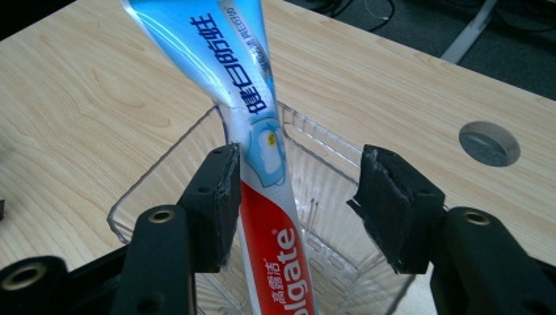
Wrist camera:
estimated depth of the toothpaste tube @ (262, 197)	4.1 inches
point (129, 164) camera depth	10.3 inches
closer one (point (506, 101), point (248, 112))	Point (248, 112)
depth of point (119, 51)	13.7 inches
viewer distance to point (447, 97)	11.2 inches
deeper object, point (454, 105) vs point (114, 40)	Point (114, 40)
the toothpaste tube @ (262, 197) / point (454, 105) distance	10.2 inches
